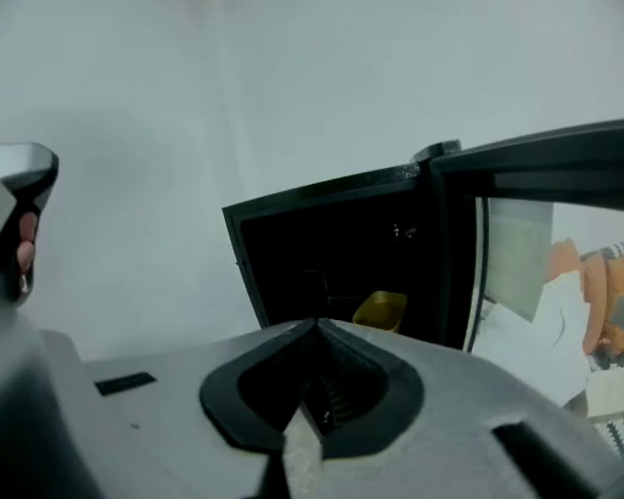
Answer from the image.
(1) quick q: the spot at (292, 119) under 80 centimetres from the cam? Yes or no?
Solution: yes
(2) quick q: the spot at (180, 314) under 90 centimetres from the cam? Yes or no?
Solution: yes
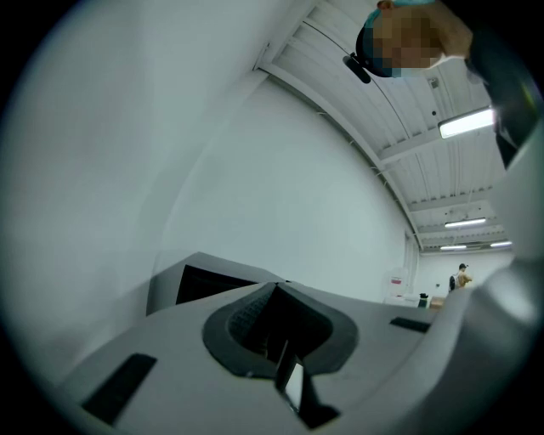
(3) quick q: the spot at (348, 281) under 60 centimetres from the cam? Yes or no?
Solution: no
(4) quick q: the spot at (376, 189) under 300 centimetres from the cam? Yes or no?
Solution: yes
